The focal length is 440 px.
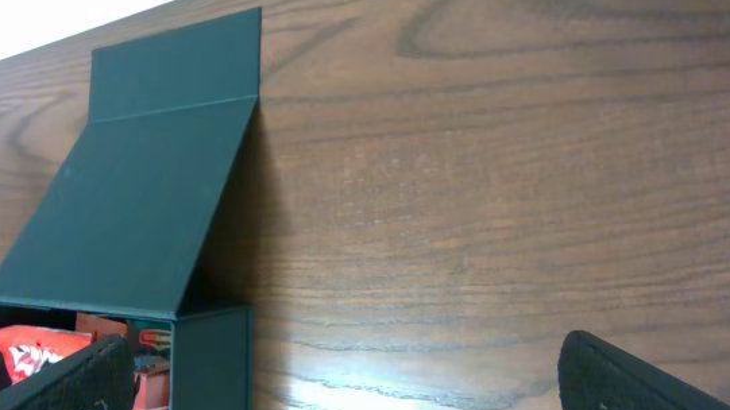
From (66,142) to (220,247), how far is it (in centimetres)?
22.6

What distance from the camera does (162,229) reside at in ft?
0.99

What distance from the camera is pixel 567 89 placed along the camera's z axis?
0.27 metres

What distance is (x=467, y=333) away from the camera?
0.28 metres

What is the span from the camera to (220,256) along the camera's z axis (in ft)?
1.14

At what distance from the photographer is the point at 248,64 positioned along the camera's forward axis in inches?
13.98

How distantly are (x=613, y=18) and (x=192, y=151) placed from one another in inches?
11.79

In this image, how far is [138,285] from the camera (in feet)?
0.92

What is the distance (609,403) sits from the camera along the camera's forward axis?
78 millimetres

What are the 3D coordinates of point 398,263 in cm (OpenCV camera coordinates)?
(2.2, 3.9, 29.7)

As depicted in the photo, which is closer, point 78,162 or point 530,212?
point 530,212

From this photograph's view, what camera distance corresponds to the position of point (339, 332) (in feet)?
1.01

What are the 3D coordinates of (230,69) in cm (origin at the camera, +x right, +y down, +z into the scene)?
(-11.3, -11.4, 36.1)

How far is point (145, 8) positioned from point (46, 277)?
262mm

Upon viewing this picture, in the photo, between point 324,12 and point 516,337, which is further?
point 324,12

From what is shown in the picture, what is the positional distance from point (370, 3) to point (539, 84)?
0.444ft

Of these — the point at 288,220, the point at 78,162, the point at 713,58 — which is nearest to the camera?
the point at 713,58

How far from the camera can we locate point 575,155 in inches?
10.46

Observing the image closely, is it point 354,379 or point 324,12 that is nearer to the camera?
point 354,379

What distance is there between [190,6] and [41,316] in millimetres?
302

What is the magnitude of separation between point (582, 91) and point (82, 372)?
0.923 ft

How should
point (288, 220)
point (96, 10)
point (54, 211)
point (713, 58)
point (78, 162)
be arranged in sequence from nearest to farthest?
point (713, 58) → point (288, 220) → point (54, 211) → point (78, 162) → point (96, 10)

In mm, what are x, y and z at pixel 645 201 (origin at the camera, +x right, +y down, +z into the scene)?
(156, -2, 251)
